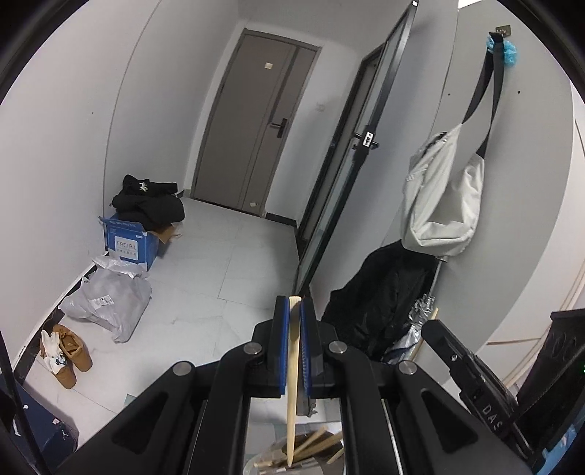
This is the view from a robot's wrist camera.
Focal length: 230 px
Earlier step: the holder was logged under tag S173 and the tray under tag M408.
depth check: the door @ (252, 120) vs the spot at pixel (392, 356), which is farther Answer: The door @ (252, 120).
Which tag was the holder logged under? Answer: S173
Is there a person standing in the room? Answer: No, nobody is visible.
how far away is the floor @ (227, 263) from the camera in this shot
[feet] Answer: 4.9 ft.
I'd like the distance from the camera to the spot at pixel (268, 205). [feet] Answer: 7.9 ft.
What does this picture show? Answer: A black two-fingered gripper is over a container of long thin sticks in a white-walled room, with a closed door, a bag hanging on the right and several items on the floor.
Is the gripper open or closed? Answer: The gripper looks nearly closed, with its fingertips near a thin upright stick.
